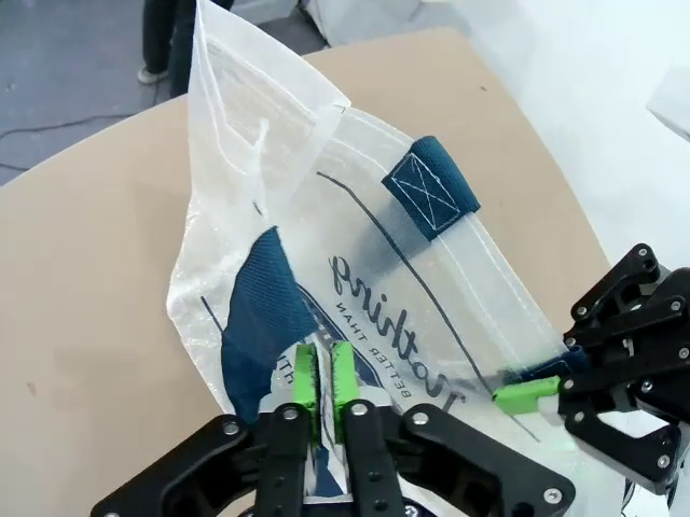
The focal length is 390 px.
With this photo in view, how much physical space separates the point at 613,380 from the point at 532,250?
0.44m

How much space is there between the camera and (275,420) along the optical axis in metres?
0.10

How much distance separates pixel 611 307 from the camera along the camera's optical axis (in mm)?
170

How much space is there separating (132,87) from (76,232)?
1.34 m

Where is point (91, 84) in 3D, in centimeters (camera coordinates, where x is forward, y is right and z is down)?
(117.5, -104.4, -77.5)

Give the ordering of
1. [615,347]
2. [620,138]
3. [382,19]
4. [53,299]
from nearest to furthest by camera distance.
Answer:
[615,347], [53,299], [620,138], [382,19]

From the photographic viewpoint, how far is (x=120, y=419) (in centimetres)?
28.3

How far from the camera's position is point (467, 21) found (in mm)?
1009

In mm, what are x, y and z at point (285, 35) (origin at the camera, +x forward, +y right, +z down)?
(1599, -324, -1166)

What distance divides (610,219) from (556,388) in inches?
38.87

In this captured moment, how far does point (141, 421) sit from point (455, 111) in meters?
0.56

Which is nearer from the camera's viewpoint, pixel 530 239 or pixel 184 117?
pixel 184 117

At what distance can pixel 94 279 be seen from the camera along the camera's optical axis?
299mm

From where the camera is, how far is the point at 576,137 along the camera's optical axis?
0.88 m

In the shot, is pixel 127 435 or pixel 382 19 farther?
pixel 382 19

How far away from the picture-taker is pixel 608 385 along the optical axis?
13.2 cm

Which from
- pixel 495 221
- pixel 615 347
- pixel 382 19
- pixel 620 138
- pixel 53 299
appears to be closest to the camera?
pixel 615 347

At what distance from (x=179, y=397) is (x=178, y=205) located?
0.18 meters

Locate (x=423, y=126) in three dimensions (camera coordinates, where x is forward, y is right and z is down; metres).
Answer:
(0.498, 0.095, -0.207)

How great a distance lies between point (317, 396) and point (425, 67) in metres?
0.56

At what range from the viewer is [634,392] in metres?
0.12

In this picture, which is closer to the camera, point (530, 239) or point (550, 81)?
point (530, 239)

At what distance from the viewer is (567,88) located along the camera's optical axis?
82.9cm
